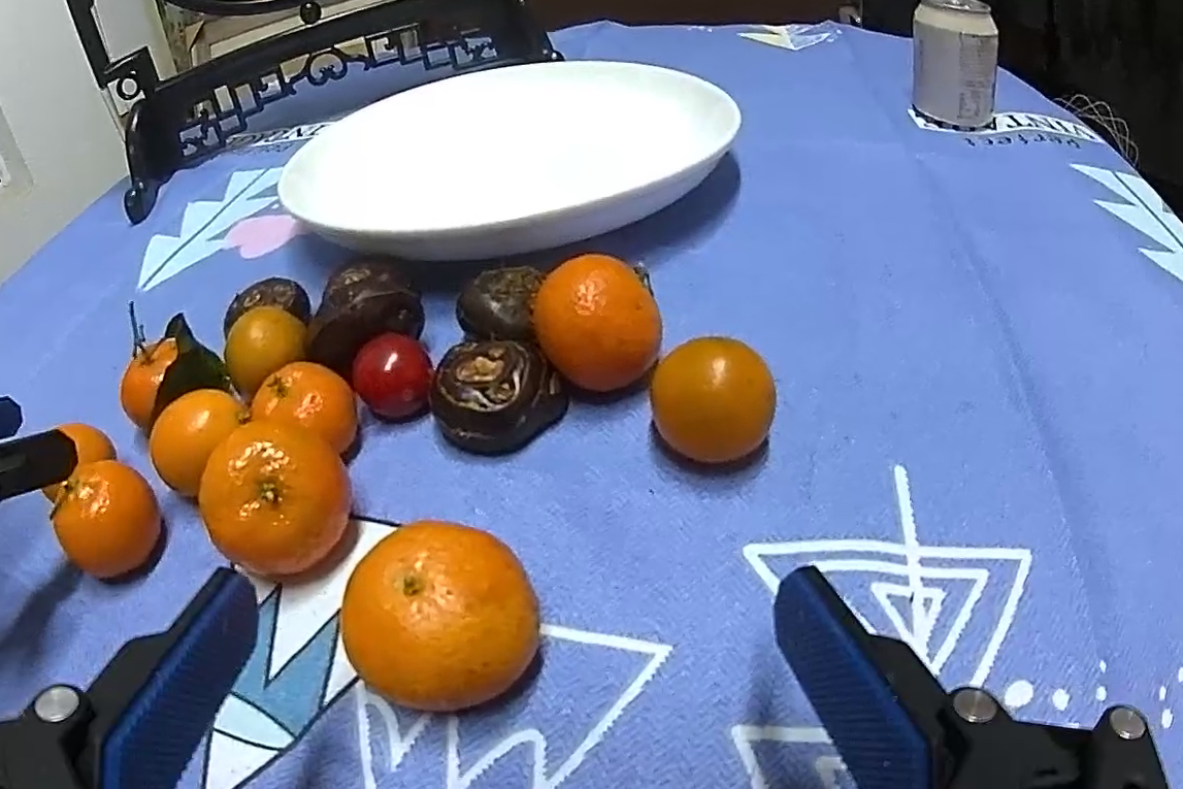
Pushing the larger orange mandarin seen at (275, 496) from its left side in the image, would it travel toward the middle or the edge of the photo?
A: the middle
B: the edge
A
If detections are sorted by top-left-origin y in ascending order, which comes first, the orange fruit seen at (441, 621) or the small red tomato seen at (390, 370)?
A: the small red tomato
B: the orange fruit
A
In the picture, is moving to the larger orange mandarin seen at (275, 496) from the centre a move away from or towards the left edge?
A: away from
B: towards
B
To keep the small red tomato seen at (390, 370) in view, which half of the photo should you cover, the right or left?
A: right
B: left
A
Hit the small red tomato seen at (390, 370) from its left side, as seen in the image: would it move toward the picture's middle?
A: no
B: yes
B
